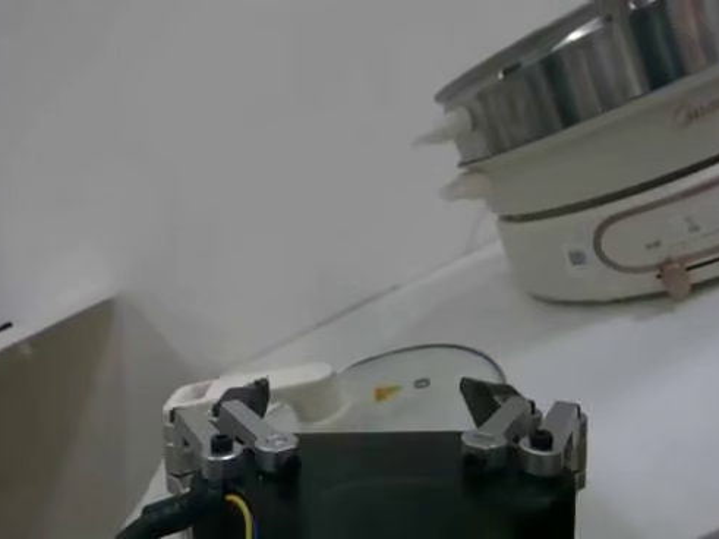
Question: The point at (119,479) — depth in inches?
Answer: 33

Question: The point at (601,339) — depth in inches?
Answer: 14

Question: The point at (539,233) — depth in inches?
Answer: 16

Question: The point at (5,403) — depth in inches?
Answer: 32

